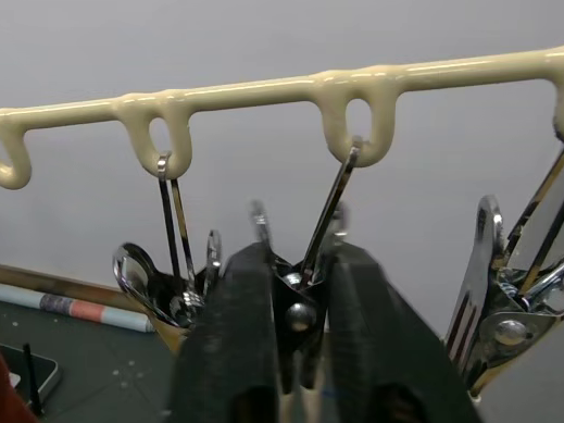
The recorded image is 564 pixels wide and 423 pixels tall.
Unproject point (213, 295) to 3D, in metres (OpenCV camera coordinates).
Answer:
(-0.012, 0.015, 0.076)

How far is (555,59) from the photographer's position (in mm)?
88

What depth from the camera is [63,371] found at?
954mm

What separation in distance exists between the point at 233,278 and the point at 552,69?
0.08 m

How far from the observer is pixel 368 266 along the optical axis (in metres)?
0.09

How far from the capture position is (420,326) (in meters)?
0.07

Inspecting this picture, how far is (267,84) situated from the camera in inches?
3.87

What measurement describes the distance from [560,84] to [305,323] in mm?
73

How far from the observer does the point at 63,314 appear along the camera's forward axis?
1081 millimetres

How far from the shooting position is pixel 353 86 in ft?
0.30

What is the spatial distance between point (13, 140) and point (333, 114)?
85 millimetres

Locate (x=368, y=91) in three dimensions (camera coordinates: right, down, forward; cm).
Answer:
(1.9, -2.6, 9.2)

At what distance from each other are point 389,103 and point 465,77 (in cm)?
1.8

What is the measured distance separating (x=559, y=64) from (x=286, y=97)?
5.6 cm

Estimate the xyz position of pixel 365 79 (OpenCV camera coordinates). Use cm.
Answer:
(1.8, -2.8, 9.2)

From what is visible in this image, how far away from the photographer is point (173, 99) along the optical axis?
0.321 feet

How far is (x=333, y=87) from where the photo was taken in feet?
0.30

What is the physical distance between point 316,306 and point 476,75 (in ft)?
0.20
